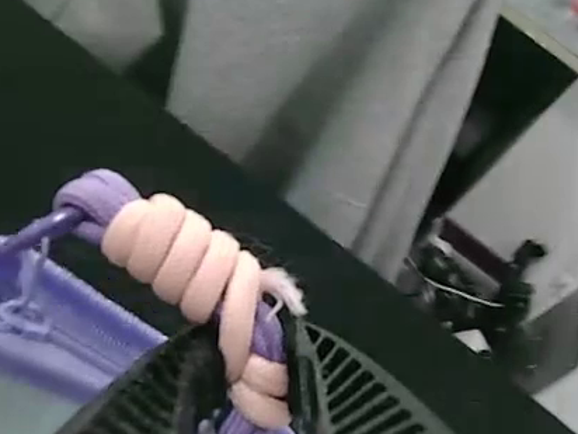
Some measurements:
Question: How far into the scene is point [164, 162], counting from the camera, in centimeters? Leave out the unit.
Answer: 52.2

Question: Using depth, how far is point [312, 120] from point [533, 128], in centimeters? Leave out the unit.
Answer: 119.3

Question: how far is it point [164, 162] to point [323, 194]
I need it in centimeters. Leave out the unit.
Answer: 28.7

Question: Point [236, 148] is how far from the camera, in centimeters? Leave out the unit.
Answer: 78.7

